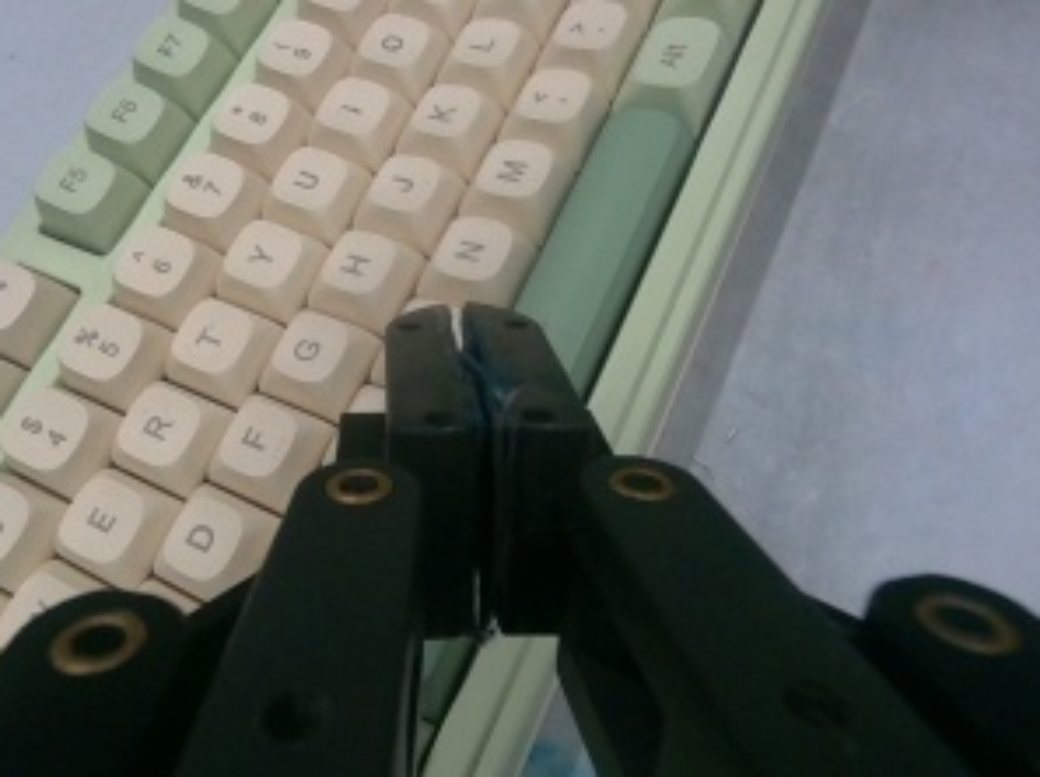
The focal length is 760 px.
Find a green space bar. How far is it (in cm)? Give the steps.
Location: (600, 246)
Edges: (558, 220), (647, 261)
Size in pixels = sqrt((647 - 558)^2 + (261 - 220)^2) = 98 px
Actual size ≈ 1.8 cm
Depth = focal length * actual size / size in pixels = 760 * 1.8 / 98 = 14.0 cm
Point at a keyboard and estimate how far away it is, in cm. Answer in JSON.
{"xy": [348, 162], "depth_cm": 15.1}
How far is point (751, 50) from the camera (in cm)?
15.2
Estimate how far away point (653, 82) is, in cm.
14.4
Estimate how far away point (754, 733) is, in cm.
5.0
